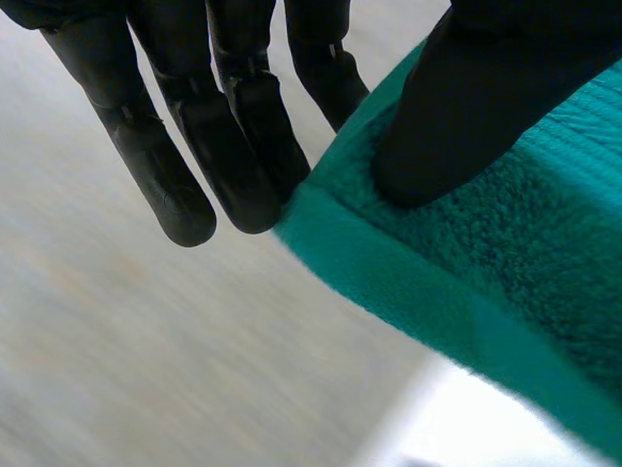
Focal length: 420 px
Query: How far is the surface at (x=327, y=460) away from the surface at (x=175, y=298) (centimetres)? No need to be exact. Answer in a sentence.
Result: They're about 29 centimetres apart.
Query: Depth reading at the surface at (x=84, y=130) (centimetres)? No need to be exact. Answer in a sentence.
Result: It's 52 centimetres away.
Query: Would you say the surface at (x=81, y=362) lies more than 90 centimetres from where the camera is?
Result: no
Query: Give the depth of the surface at (x=140, y=346) relative to the camera. Report lengths in centimetres. No need to be exact. Answer in a sentence.
Result: It's roughly 51 centimetres from the lens.
Query: Compute the depth of the surface at (x=175, y=298) in camera coordinates. Report lengths in centimetres. No need to be exact. Tell me briefly.
Result: 52 centimetres.
Query: camera to the surface at (x=20, y=463) distance pls
Report lengths in centimetres. No need to be exact. Tell me briefly.
Result: Approximately 47 centimetres.
Query: What's the z-distance of the surface at (x=339, y=331) from the camera (centimetres)? No need to be exact. Tell me briefly.
Result: Estimated at 56 centimetres.
Query: Can you measure the surface at (x=20, y=463) to the surface at (x=140, y=346) (centimetres)? No need to be exact. Answer in a sentence.
Result: I'd say 18 centimetres.
